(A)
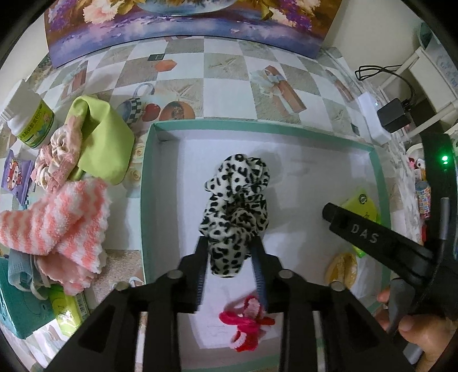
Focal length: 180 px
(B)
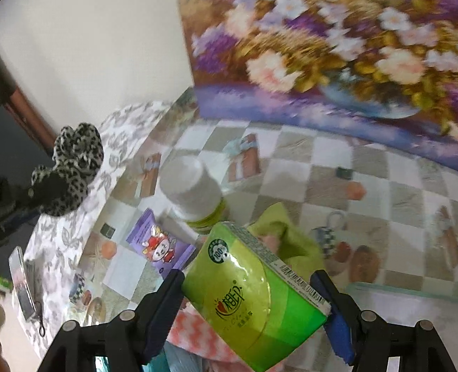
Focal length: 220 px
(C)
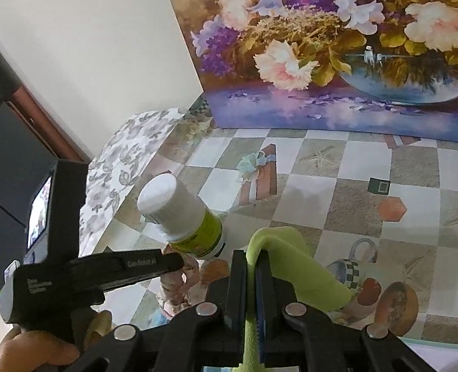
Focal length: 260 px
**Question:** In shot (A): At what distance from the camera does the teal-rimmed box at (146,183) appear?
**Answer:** That's 0.130 metres.

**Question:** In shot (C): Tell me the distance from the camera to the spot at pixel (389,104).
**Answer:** Around 0.270 metres.

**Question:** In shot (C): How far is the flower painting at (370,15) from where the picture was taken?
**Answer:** 0.213 metres from the camera.

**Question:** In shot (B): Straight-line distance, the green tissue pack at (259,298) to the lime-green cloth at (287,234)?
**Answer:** My estimate is 0.159 metres.

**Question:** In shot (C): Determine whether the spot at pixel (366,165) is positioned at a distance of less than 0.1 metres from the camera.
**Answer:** no

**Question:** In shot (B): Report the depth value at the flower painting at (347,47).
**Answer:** Estimated at 0.232 metres.

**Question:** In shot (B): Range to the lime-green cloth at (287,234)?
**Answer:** 0.229 metres from the camera.

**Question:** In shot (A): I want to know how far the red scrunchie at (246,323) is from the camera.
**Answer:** The depth is 0.118 metres.

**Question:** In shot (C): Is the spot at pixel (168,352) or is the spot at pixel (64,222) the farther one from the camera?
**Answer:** Probably the spot at pixel (64,222).

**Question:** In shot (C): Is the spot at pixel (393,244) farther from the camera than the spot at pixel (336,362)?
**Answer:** yes

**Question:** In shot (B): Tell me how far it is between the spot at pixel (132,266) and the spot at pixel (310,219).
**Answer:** Around 0.261 metres.

